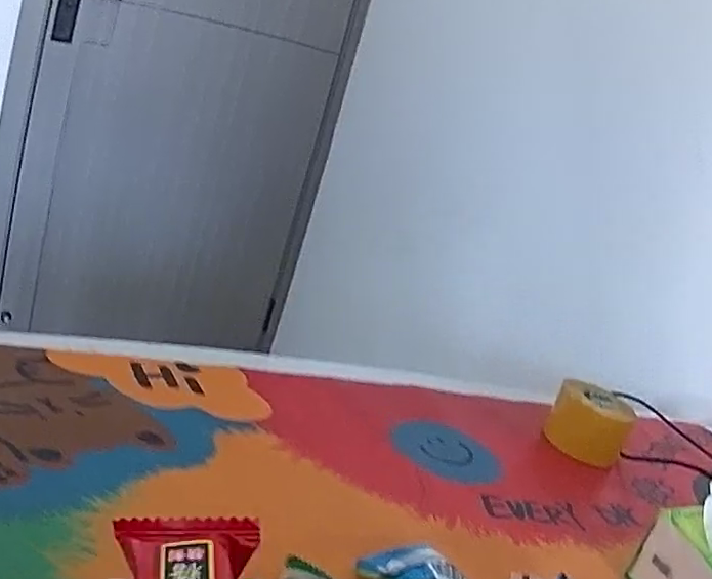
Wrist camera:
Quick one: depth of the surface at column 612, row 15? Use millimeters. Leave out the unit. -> 1220
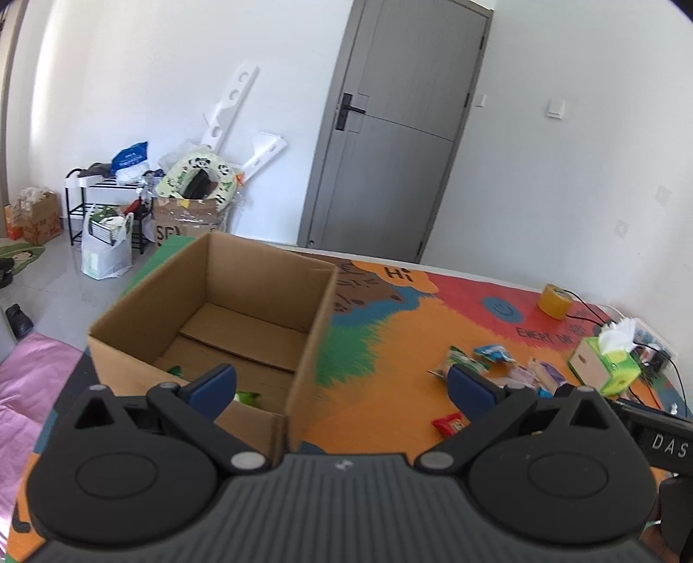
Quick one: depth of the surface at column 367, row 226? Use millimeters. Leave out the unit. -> 2055
